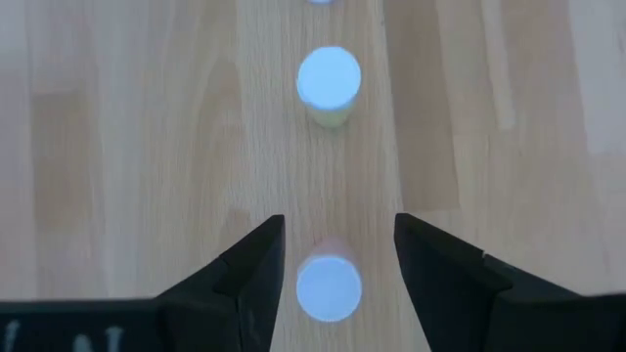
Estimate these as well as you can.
For this photo, is the surface at x=444, y=97 or the pink bottle at x=329, y=286 closer to the camera? Reply in plain English. The pink bottle at x=329, y=286, I think.
Looking at this photo, would you say the surface at x=14, y=84 is nearer to the camera than the surface at x=143, y=66? Nope.
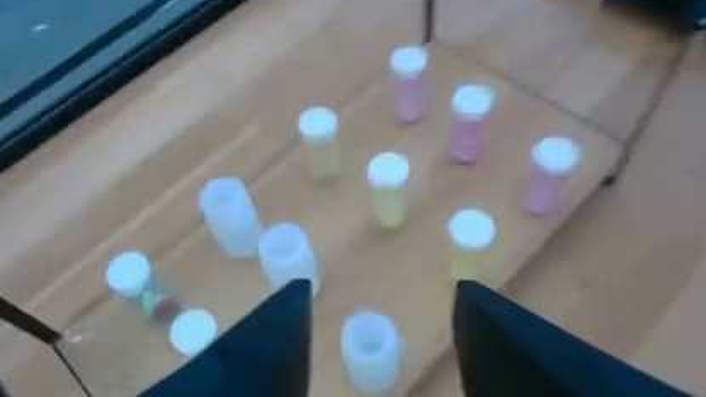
For this photo, is the surface at x=228, y=324 or the surface at x=114, y=116 closer to the camera? Reply in plain English. The surface at x=228, y=324, I think.
Looking at this photo, would you say the bottles at x=387, y=188 is nearer to the camera than the surface at x=370, y=11? Yep.
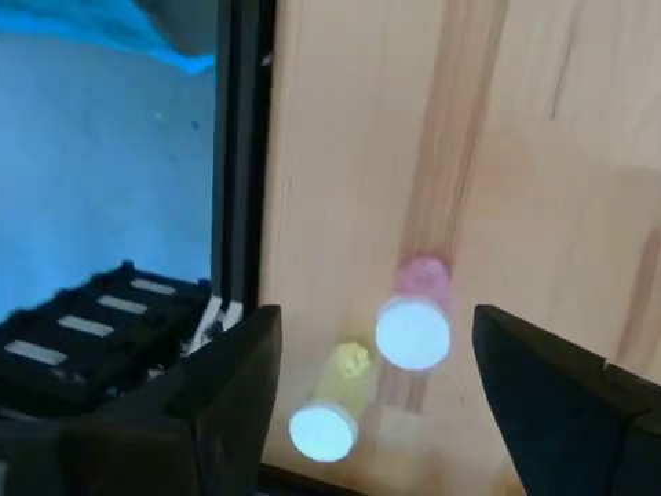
For this photo, is the pink bottle at x=415, y=324 or the surface at x=68, y=414 closer to the camera? Reply in plain English. The pink bottle at x=415, y=324, I think.
Looking at this photo, would you say the yellowish bottle at x=325, y=415 is nearer to the camera than the surface at x=233, y=124? Yep.
